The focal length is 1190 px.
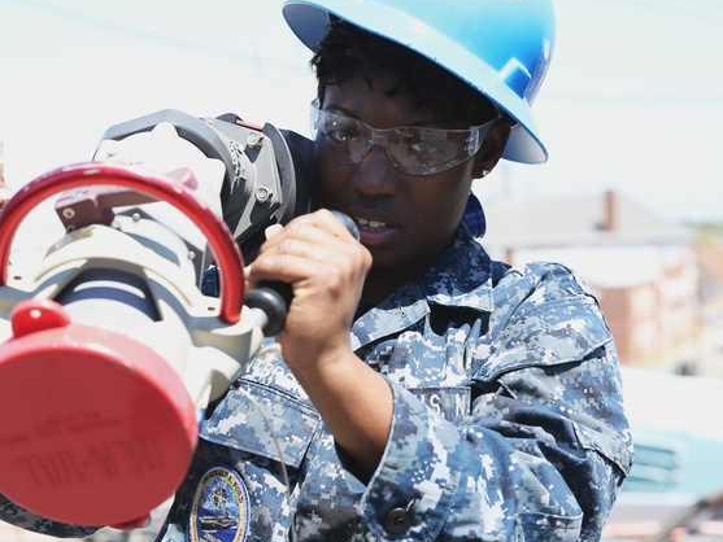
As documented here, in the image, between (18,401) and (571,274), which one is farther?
(571,274)

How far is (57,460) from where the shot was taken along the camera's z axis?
1.03 metres

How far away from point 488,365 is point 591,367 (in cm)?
13

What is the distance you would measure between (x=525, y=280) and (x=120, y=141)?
590mm

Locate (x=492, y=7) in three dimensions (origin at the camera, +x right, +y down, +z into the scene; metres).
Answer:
(0.17, -0.35, 1.63)

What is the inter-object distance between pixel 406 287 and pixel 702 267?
72075 mm

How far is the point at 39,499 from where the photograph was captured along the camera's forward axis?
3.42 ft

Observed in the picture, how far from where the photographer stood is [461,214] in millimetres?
1714

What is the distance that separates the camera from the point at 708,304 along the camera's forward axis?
2556 inches

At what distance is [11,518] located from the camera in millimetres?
1579

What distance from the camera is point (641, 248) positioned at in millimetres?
47252

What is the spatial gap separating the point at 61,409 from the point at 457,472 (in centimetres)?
45

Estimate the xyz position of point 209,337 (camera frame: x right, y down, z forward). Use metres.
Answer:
(-0.14, 0.06, 1.10)

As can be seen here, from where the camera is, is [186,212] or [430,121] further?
[430,121]

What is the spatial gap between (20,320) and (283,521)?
612mm

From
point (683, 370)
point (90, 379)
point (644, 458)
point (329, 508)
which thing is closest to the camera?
point (90, 379)

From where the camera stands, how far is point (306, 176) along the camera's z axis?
5.30 feet

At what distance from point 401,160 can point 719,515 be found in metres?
9.93

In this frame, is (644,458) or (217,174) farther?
(644,458)

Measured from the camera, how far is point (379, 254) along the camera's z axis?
163cm

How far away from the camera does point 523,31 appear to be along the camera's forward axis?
1.65 meters

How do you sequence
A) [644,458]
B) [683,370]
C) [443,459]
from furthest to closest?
[683,370] > [644,458] > [443,459]

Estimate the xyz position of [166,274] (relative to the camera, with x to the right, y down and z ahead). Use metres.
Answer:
(-0.18, 0.00, 1.09)
